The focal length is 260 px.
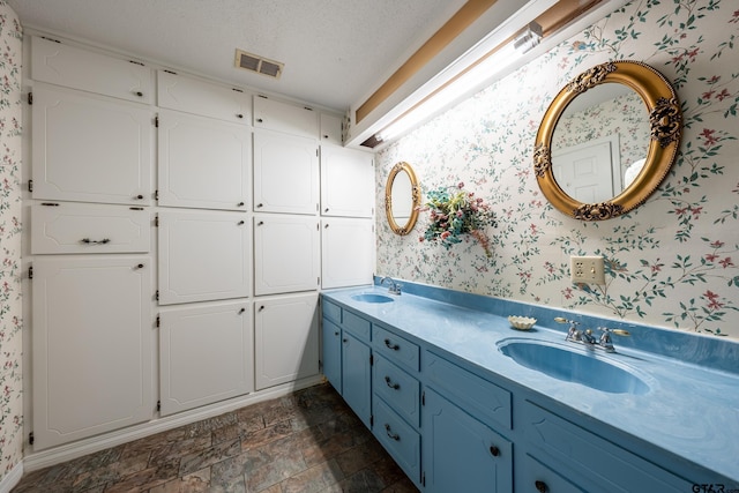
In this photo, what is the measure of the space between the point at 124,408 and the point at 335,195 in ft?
6.84

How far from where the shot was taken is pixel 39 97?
1485mm

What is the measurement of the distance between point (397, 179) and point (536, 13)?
55.0 inches

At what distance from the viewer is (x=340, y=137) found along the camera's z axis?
2463 millimetres

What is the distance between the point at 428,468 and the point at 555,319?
2.91 ft

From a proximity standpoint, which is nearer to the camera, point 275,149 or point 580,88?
point 580,88

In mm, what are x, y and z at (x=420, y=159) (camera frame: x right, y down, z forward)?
(410, -692, 2107)

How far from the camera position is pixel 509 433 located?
0.86 m

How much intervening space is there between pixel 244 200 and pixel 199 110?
2.26ft

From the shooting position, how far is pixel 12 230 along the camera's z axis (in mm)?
1381

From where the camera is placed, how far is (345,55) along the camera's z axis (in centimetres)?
175

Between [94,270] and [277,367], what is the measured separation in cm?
137

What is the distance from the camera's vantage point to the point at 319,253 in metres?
2.36

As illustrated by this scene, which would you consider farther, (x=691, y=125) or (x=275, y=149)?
(x=275, y=149)

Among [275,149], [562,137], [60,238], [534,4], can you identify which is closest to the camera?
[534,4]

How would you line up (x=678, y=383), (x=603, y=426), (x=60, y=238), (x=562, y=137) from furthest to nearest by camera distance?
(x=60, y=238) > (x=562, y=137) > (x=678, y=383) > (x=603, y=426)

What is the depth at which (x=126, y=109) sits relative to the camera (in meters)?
1.68

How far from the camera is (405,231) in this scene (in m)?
2.24

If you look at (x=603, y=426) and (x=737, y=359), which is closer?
(x=603, y=426)

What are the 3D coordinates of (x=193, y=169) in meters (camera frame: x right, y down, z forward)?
(-1.24, -0.55, 1.86)

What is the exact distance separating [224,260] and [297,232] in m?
0.59

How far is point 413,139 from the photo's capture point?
2.18 metres

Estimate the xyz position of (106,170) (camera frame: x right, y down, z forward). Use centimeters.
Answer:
(-161, -47, 162)
